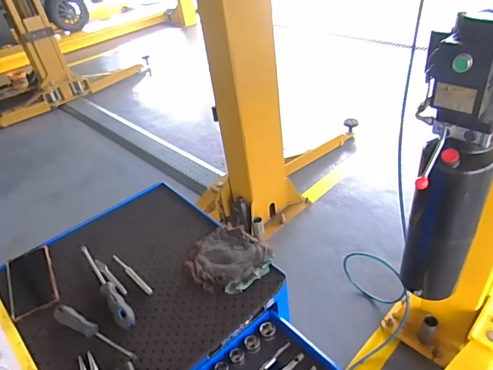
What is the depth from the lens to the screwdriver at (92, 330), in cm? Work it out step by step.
Edge pixels: (53, 313), (136, 355)
Physical size parallel to the image plane ≈ 15.7 cm
Size in pixels = √((136 - 53)² + (355 - 313)²) = 93 px
Focal length ≈ 380 px
Distance = focal length · physical size / size in pixels = 380 · 15.7 / 93 = 64.2 cm
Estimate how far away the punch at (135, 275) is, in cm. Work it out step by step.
Edge pixels: (113, 255), (152, 295)
Physical size parallel to the image plane ≈ 11.0 cm
Size in pixels = √((152 - 113)² + (295 - 255)²) = 56 px
Distance = focal length · physical size / size in pixels = 380 · 11.0 / 56 = 74.6 cm
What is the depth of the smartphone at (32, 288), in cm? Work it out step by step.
Edge pixels: (23, 253), (37, 311)
Physical size parallel to the image plane ≈ 12.0 cm
Size in pixels = √((37 - 23)² + (311 - 253)²) = 60 px
Distance = focal length · physical size / size in pixels = 380 · 12.0 / 60 = 76.0 cm
